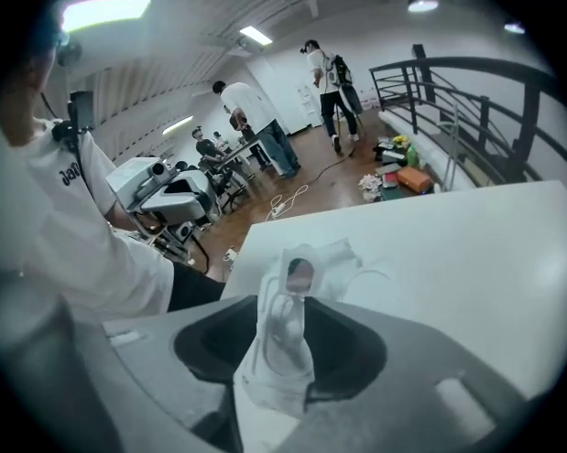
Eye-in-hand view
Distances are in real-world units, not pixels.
Let me check the distance from point (251, 244) to point (316, 135). Tell me briefly. Looks like 11.5 ft.
Let me check the distance from point (265, 183) to point (296, 143). Tell me briefly. Looks like 5.3 ft.
Let me check the distance from point (354, 120) to point (235, 190). Tell me briefly. Looks like 9.0 ft.
So which is further, point (251, 244) or point (354, 120)? Tell me briefly. I'd go with point (354, 120).
what is distance of point (301, 115) to the camera
Tell me briefly. Around 10.9 ft.
I'd like the distance from the camera to point (316, 135). Tell me briefly. Its depth is about 9.6 ft.
